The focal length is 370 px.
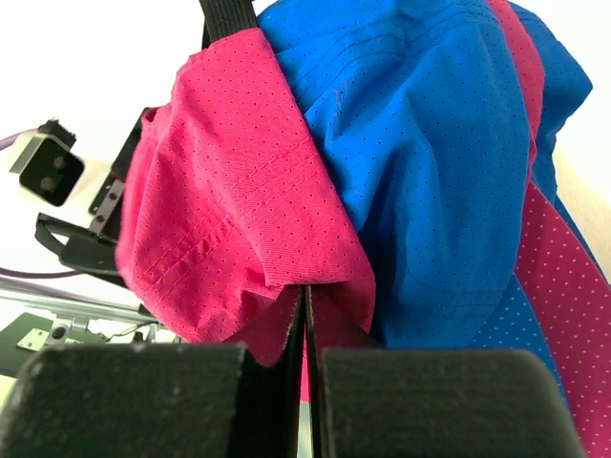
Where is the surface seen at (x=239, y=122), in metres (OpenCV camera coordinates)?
(-0.024, -0.037, 0.127)

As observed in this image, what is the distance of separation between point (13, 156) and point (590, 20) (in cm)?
68.5

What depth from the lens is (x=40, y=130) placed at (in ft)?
0.907

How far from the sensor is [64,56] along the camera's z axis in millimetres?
638

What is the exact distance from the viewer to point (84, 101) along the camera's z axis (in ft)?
2.189

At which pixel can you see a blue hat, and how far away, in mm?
(439, 172), 118 mm

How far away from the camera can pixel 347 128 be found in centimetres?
11.8

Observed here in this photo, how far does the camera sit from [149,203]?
0.449ft

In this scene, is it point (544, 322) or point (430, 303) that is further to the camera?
point (544, 322)

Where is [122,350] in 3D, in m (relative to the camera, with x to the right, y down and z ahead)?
(-0.017, 0.011, 0.034)

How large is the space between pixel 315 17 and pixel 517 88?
73mm

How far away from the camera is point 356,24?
0.402ft

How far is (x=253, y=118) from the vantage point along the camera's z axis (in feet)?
0.414

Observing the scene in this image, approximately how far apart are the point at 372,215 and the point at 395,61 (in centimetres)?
4.9

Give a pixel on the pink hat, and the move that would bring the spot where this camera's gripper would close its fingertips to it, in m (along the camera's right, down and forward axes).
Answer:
(229, 219), offset (-0.027, -0.021, -0.017)

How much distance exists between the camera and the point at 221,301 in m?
0.138

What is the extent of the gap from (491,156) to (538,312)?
71 mm
